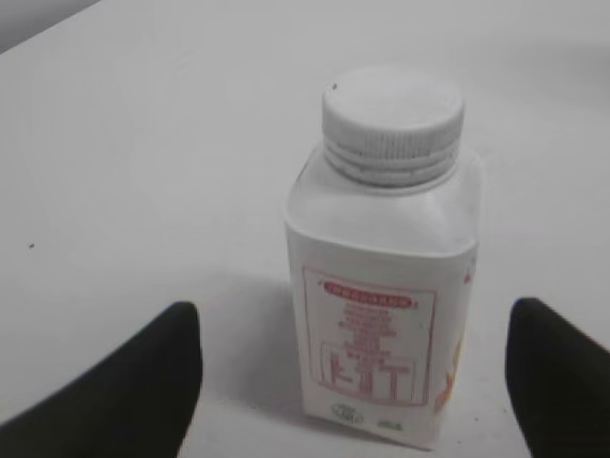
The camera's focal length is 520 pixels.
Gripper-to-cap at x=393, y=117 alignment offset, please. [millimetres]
right by 10 mm, up by 45 mm
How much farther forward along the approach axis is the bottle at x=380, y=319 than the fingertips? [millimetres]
~24 mm
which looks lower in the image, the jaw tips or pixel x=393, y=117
the jaw tips
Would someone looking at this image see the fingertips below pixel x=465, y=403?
no
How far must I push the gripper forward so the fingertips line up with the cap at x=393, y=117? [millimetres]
~27 mm
